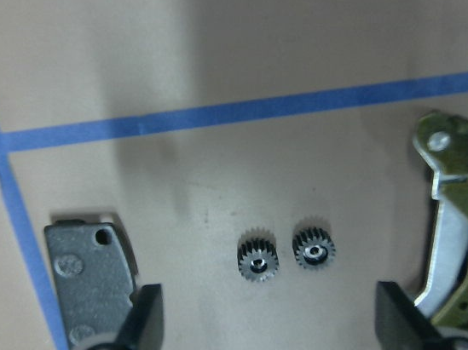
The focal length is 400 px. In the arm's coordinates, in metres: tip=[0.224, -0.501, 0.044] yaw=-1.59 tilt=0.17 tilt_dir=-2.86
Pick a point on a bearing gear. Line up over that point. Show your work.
Bearing gear: pixel (257, 258)
Spot straight below the gripper: (254, 232)
Error right in the image ≈ 0.000 m
Error up in the image ≈ -0.012 m
Image right, in the arm's axes = (cos(yaw), sin(yaw)) = (cos(-1.59), sin(-1.59)) = (-0.019, -1.000)
Image up, in the arm's axes = (-sin(yaw), cos(yaw)) = (1.000, -0.019)
Move = error right * image right + error up * image up = 0.000 * (-0.019, -1.000) + (-0.012) * (1.000, -0.019) = (-0.012, 0.000) m
New position = tip + move = (0.224, -0.501) + (-0.012, 0.000) = (0.212, -0.501) m
Length of the move = sqrt((-0.012)^2 + 0.000^2) = 0.012 m
Lined up already (within 0.02 m)? 0.012 < 0.02, so yes
